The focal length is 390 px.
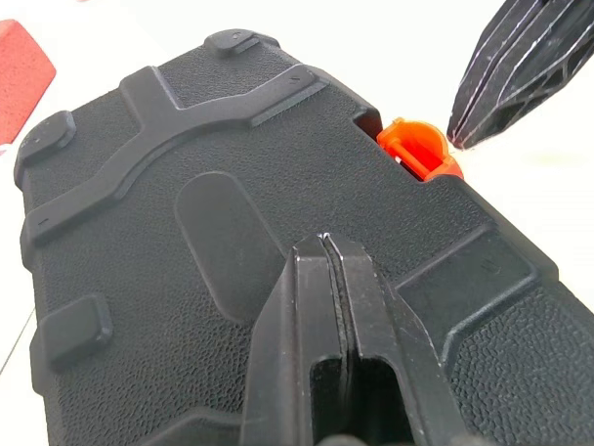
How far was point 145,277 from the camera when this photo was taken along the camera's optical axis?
4.85 inches

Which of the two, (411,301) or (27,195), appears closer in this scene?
(411,301)

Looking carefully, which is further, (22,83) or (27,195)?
(22,83)

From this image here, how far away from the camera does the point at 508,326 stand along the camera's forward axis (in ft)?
0.312

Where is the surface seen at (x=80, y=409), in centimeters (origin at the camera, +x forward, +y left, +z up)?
(10.4, 6.0, -5.2)

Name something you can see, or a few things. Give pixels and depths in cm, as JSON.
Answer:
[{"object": "latch", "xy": [416, 147], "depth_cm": 13.1}]

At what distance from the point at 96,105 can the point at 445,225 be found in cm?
17.2

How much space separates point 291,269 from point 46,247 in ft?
0.384

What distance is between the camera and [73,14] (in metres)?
0.388

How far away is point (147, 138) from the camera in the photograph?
0.161 m

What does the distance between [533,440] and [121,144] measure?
0.565 feet

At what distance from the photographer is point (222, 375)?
98 mm

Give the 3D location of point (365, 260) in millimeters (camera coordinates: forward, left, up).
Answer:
(74, -13, -7)

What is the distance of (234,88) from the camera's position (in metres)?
0.171

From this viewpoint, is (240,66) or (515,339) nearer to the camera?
(515,339)

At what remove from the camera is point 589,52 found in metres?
0.122

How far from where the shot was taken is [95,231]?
142 millimetres

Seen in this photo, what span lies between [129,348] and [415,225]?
0.297 ft
